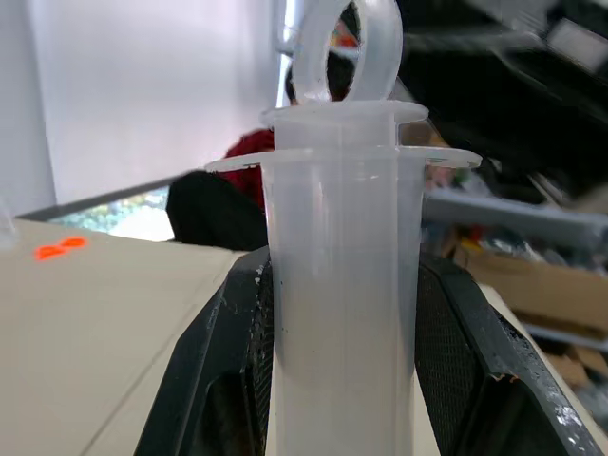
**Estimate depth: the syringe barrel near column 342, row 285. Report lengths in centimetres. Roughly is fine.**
8

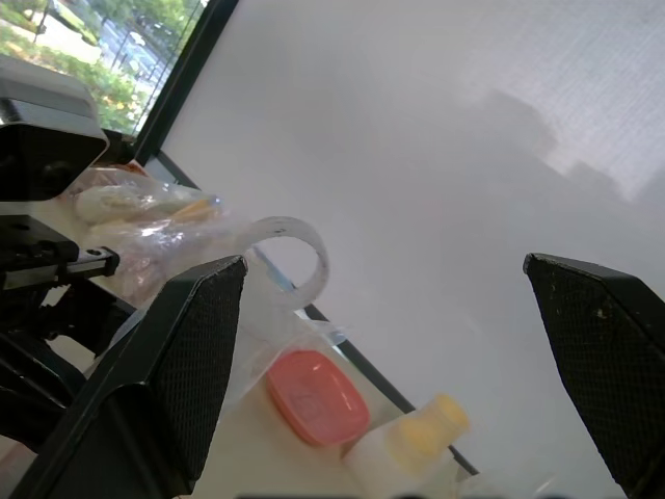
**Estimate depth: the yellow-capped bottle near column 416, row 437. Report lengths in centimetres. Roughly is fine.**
46

